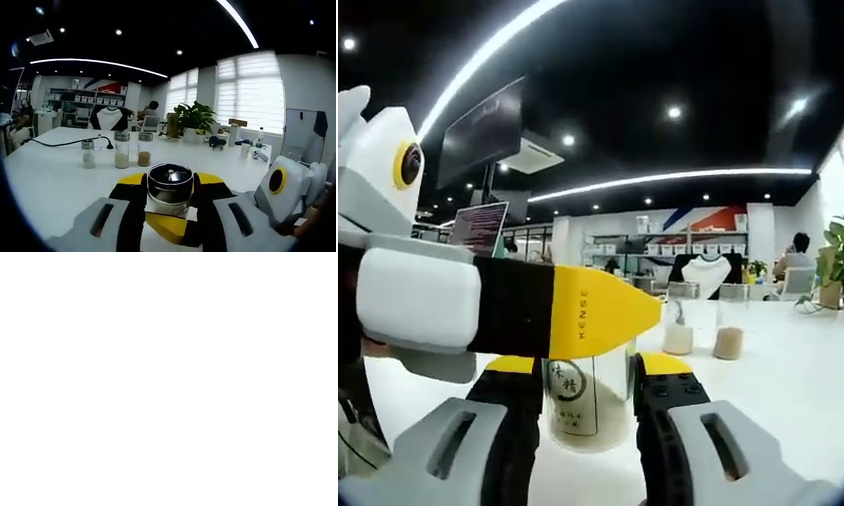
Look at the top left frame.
the potted plant located at (193,120) or the metal lid located at (169,179) farther away ... the potted plant
distance camera to the point at (109,130) ... 96.9 centimetres
farthest of the point at (182,84) and the point at (198,156) ... the point at (182,84)
the metal lid located at (169,179) distance from the potted plant located at (193,120) ... 80.6 centimetres
measured depth of the point at (168,196) ... 8.3 centimetres
viewer distance to the point at (237,187) ... 26.4 centimetres
